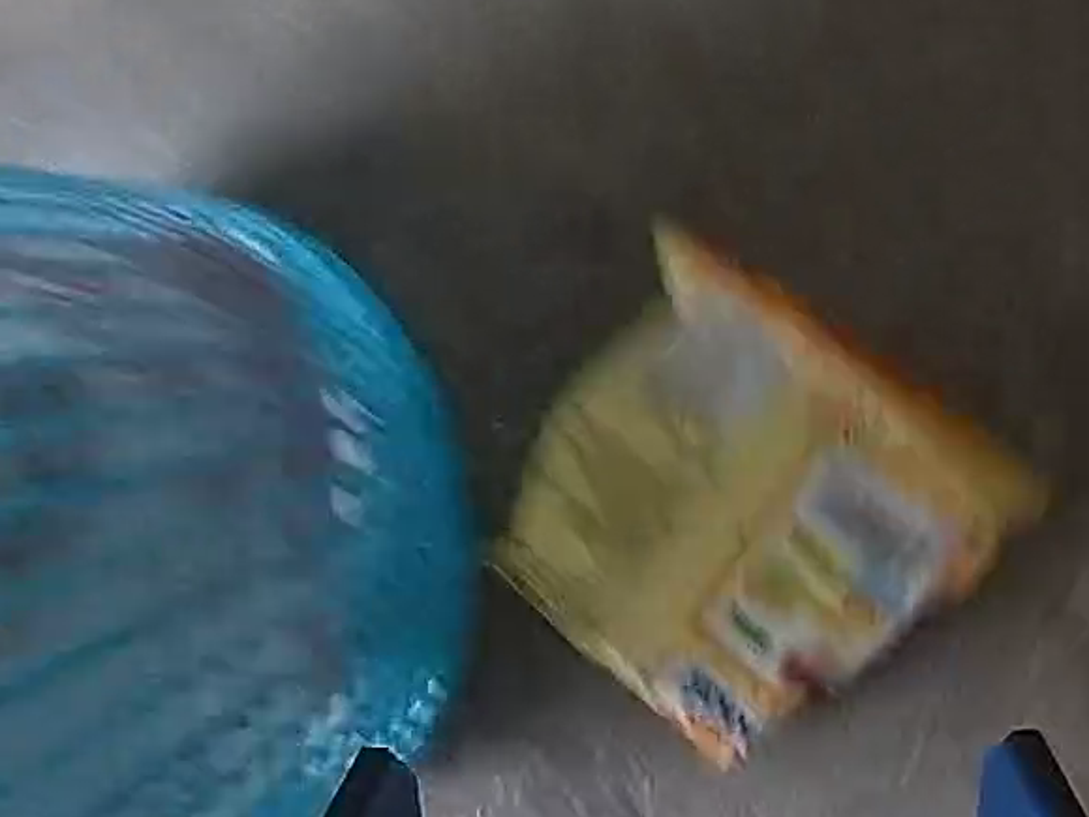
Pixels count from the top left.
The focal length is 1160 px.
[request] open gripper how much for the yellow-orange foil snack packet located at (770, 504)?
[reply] 8.8 cm
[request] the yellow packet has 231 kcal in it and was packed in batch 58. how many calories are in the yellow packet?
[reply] 231 kcal
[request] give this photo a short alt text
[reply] blurry yellow packet beside a blue see-through container
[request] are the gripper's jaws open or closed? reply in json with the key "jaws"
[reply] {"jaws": "open"}
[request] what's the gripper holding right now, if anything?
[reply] it isn't holding anything.
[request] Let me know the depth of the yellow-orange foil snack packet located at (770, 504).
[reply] 23.3 cm
